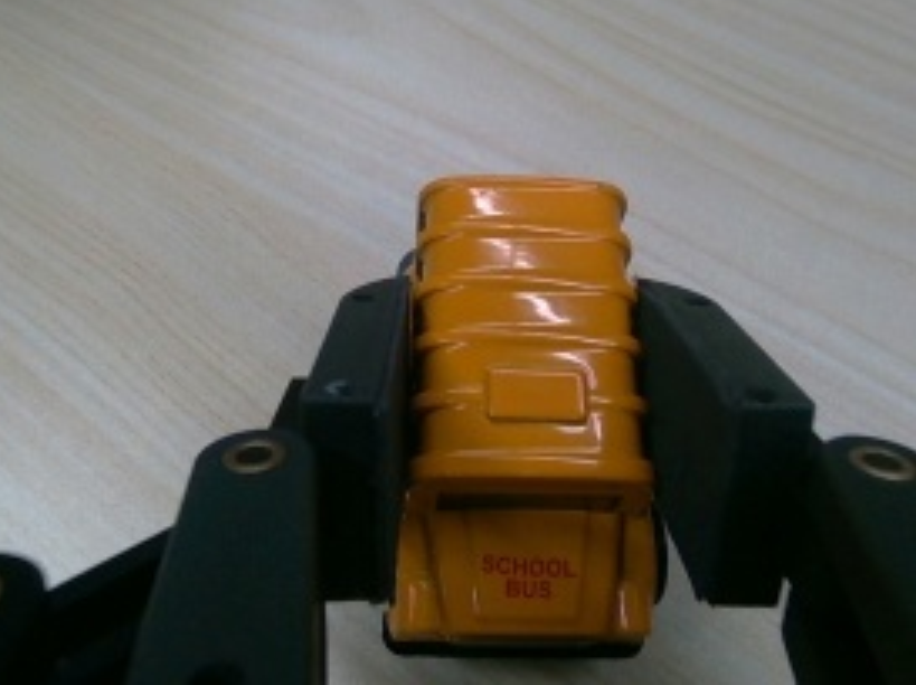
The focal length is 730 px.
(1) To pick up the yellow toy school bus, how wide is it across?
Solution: The span of the yellow toy school bus from edge to edge is 27 mm.
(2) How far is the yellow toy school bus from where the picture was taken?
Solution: The distance from the camera to the yellow toy school bus comes out to 82 mm.
